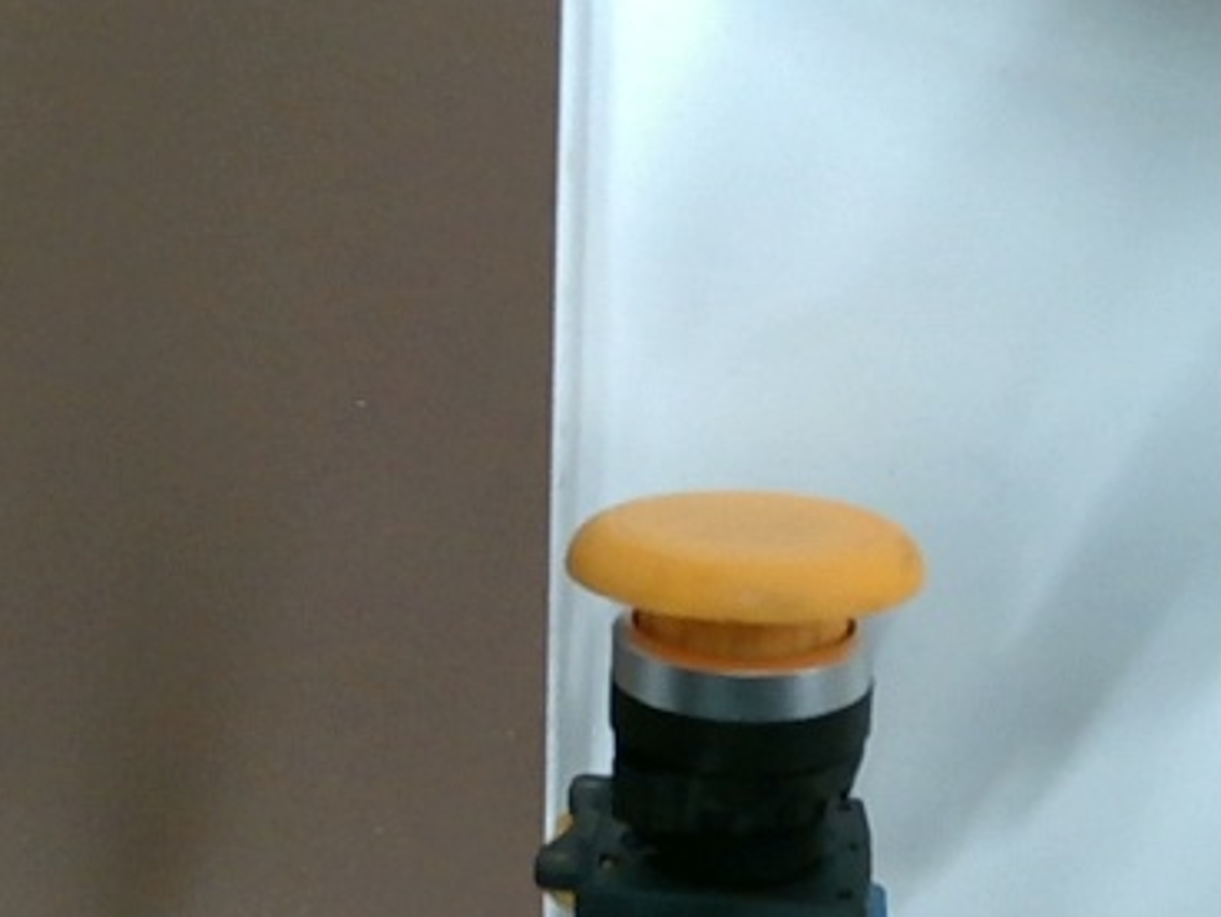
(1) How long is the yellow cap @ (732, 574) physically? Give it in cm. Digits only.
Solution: 4.1
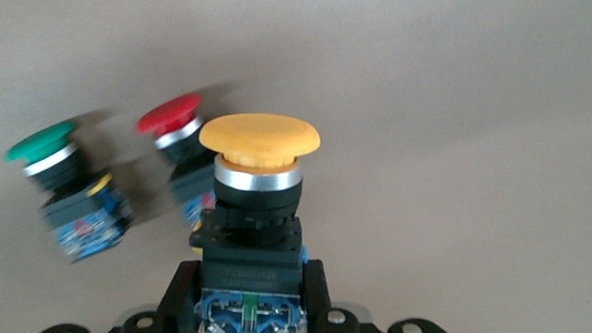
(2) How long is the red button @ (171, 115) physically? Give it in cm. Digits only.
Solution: 3.7
